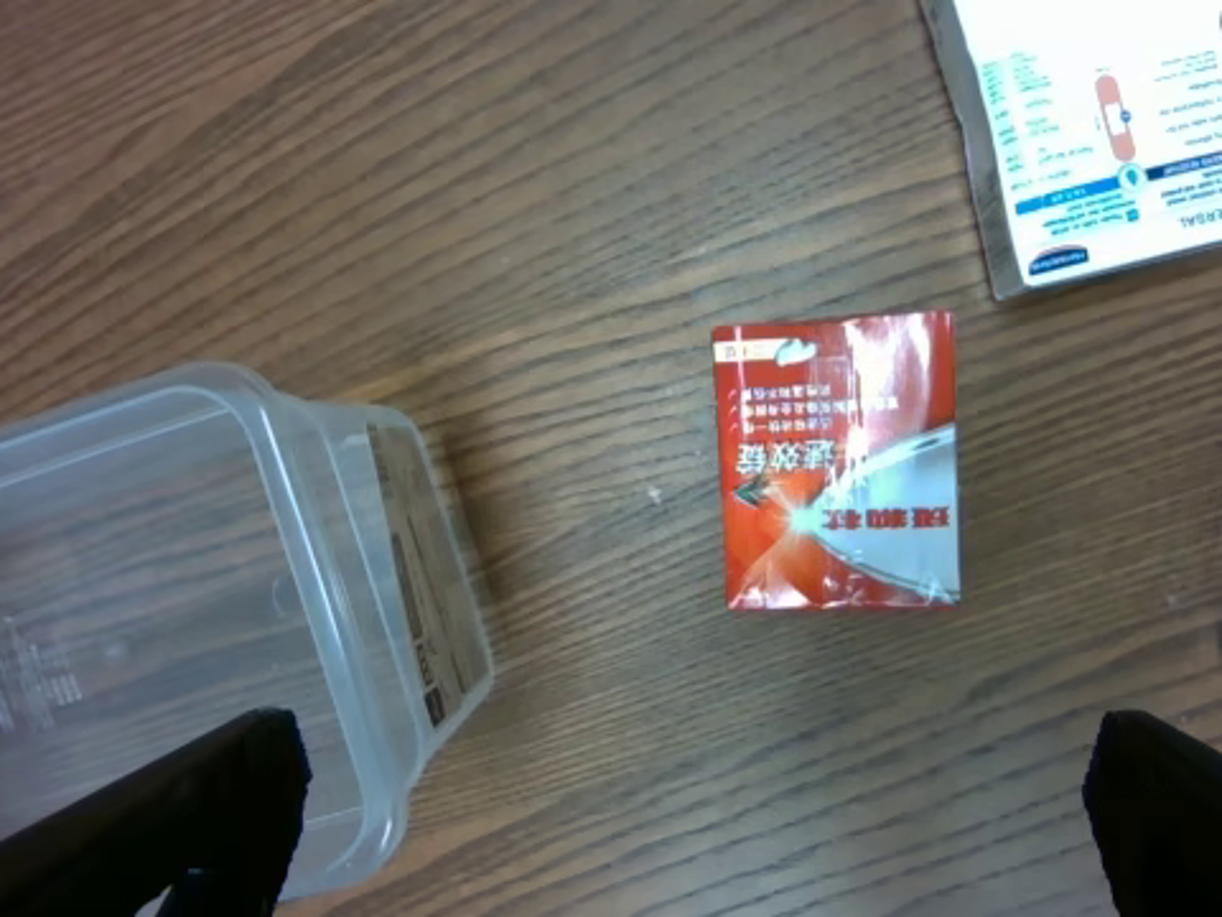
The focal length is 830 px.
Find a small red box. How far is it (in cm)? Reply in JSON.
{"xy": [838, 464], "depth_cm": 24.4}
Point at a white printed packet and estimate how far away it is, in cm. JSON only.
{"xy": [1129, 103], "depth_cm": 21.9}
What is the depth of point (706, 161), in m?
0.274
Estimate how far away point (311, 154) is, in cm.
29.4
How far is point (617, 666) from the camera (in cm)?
29.1
